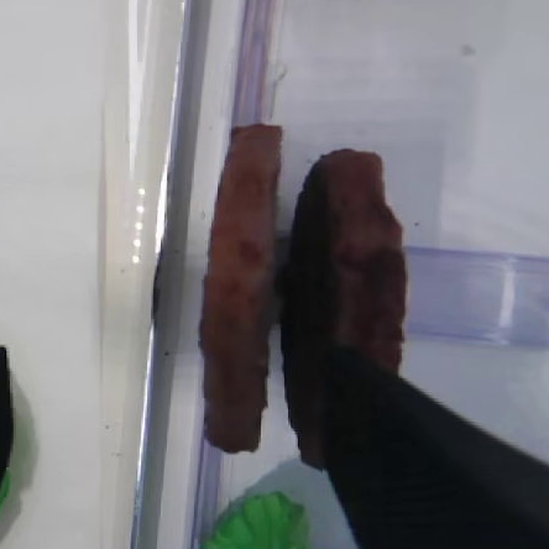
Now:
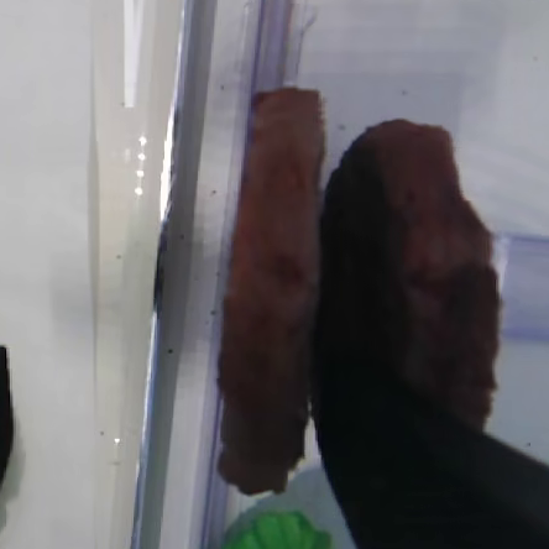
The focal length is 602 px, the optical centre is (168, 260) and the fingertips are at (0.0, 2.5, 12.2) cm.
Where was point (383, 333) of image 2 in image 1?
[325, 307]
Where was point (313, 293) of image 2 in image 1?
[269, 271]
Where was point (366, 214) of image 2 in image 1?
[317, 221]
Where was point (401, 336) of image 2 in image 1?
[335, 305]
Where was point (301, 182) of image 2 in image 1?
[261, 189]
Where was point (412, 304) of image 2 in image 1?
[342, 280]
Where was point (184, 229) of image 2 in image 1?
[178, 246]
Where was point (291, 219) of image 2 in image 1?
[253, 215]
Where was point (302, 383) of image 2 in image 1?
[261, 340]
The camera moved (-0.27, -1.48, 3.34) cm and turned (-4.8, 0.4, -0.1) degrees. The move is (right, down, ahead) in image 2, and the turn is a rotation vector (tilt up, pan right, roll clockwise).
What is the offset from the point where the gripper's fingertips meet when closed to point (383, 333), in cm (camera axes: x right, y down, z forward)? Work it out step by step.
Same point in image 1: (325, 307)
Lens distortion: small
With the camera's turn undone = (325, 307) rotated by (4.8, -0.4, 0.1) degrees = (320, 257)
Disparity in y = 257 - 333 = -76 px
Pixels from centre = 257 - 260 = -3 px
Depth = (focal length * move down - pixels from centre * move ahead) / disparity = (602 * (-1.48) - (-3) * 3.34) / (-76) = (-890.96 - (-10.02)) / (-76) = -880.94 / (-76) = 11.6 cm
Right of the camera = (x - centre x) * depth / focal length = (383 - 168) * 11.6 / 602 = 4.1 cm
Down from the camera = (y - centre y) * depth / focal length = (333 - 260) * 11.6 / 602 = 1.4 cm
From the fingertips = (right, down, depth) - fingertips = (4.1, 1.4, 11.6) - (0.0, 2.5, 12.2) = (4.1, -1.1, -0.6) cm
Between the fingers? maybe
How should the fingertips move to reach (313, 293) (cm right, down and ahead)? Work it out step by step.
Same point in image 1: (269, 271)
Lens distortion: small
With the camera's turn undone = (269, 271) rotated by (4.8, -0.4, 0.1) degrees = (265, 221)
Disparity in y = 221 - 293 = -72 px
Pixels from centre = 221 - 260 = -39 px
Depth = (focal length * move down - pixels from centre * move ahead) / disparity = (602 * (-1.48) - (-39) * 3.34) / (-72) = (-890.96 - (-130.26)) / (-72) = -760.7 / (-72) = 10.6 cm
Right of the camera = (x - centre x) * depth / focal length = (313 - 168) * 10.6 / 602 = 2.6 cm
Down from the camera = (y - centre y) * depth / focal length = (293 - 260) * 10.6 / 602 = 0.6 cm
From the fingertips = (right, down, depth) - fingertips = (2.6, 0.6, 10.6) - (0.0, 2.5, 12.2) = (2.6, -1.9, -1.6) cm
Between the fingers? no
